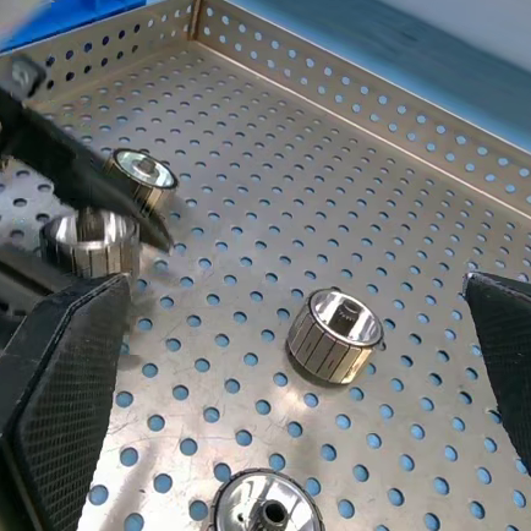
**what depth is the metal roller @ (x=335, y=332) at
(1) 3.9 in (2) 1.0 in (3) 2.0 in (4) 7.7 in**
4

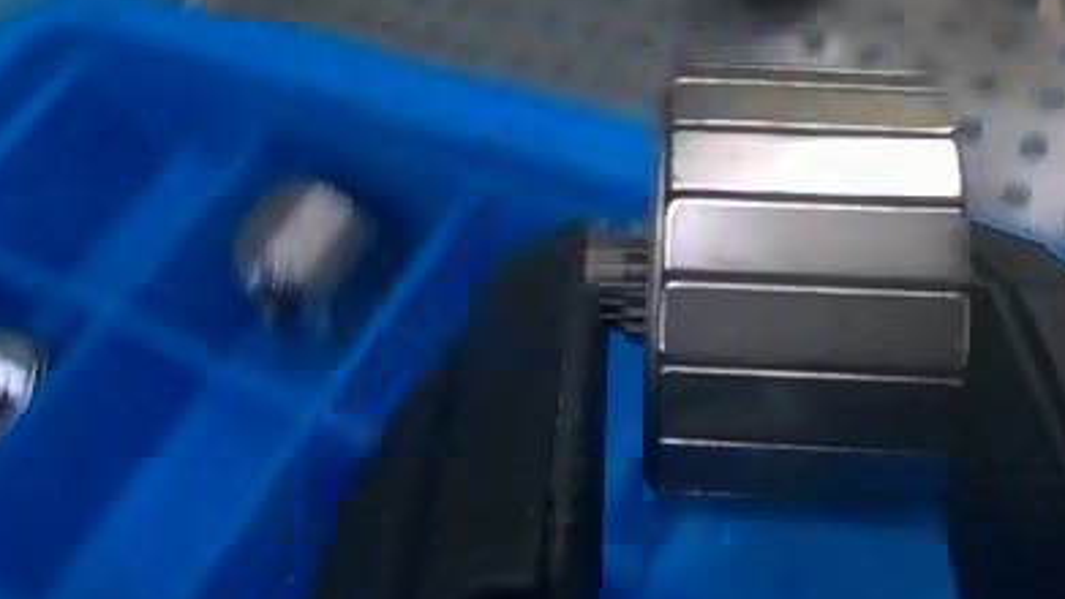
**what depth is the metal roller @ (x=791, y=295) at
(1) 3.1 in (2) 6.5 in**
1

